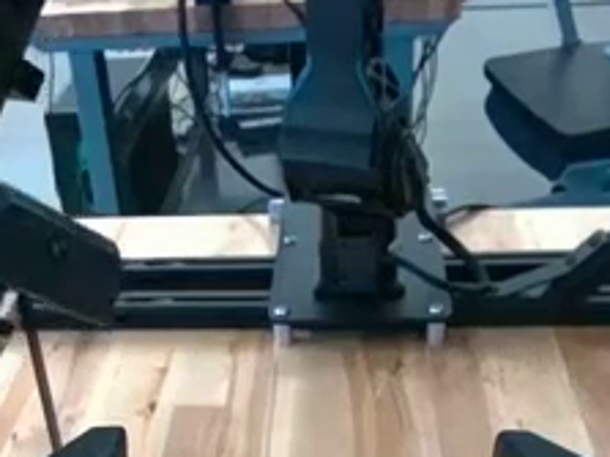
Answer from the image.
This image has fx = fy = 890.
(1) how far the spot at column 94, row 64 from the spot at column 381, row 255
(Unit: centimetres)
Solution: 114.5 cm.
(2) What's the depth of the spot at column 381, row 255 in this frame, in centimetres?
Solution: 61.3 cm.
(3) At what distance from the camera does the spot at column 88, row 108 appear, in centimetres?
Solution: 166.3 cm.
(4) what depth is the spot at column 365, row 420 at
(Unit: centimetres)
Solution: 53.8 cm.
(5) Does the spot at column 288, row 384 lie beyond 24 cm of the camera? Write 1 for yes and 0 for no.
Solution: 1
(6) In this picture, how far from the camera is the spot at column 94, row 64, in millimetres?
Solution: 1624 mm.
